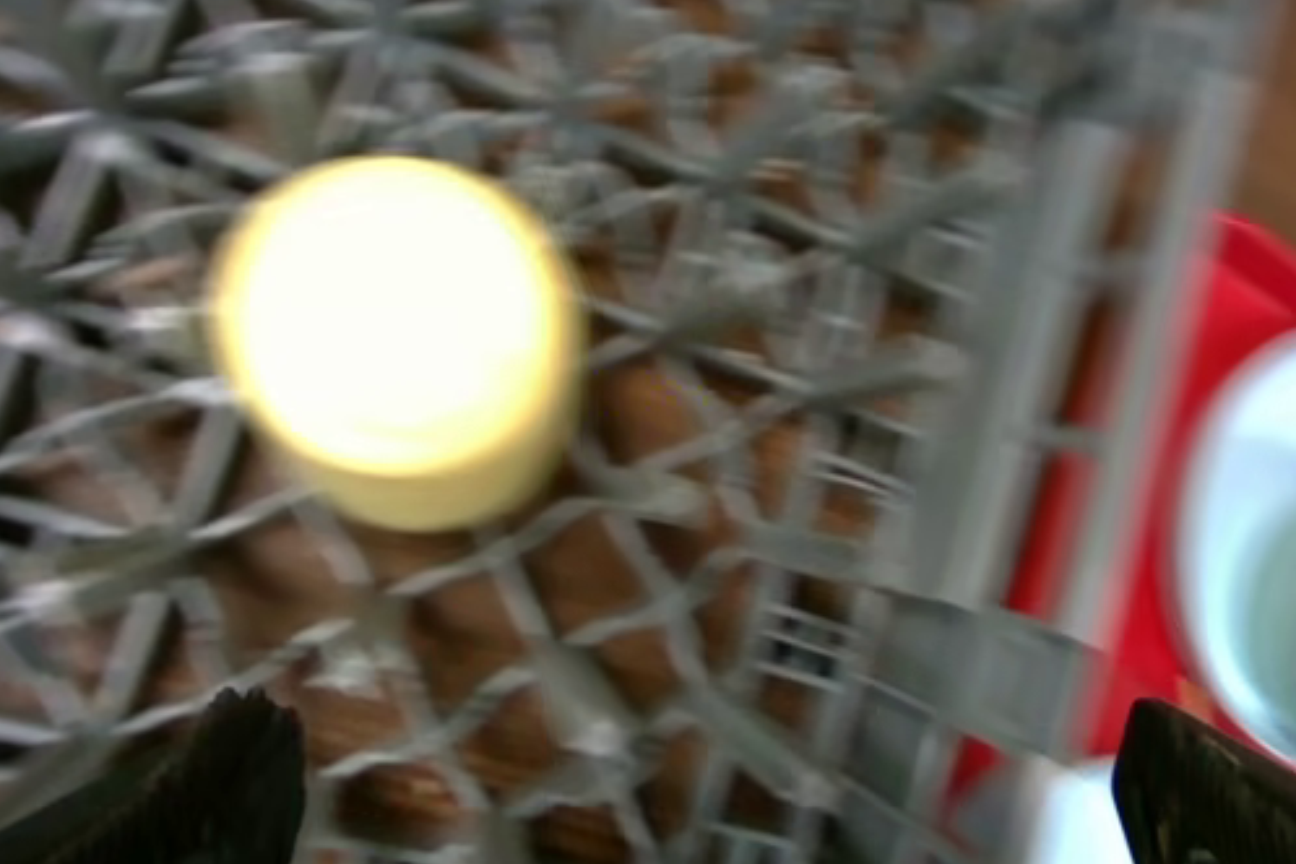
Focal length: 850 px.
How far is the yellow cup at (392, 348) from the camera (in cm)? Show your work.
Actual size ≈ 6.2 cm
Opposite edges: (276, 449), (540, 221)
Size in pixels = √((540 - 276)² + (449 - 221)²) = 349 px
Distance from the camera = focal length · actual size / size in pixels = 850 · 6.2 / 349 = 15.1 cm
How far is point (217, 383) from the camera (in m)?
0.22
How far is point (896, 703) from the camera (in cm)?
25.4
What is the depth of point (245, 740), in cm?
8.5
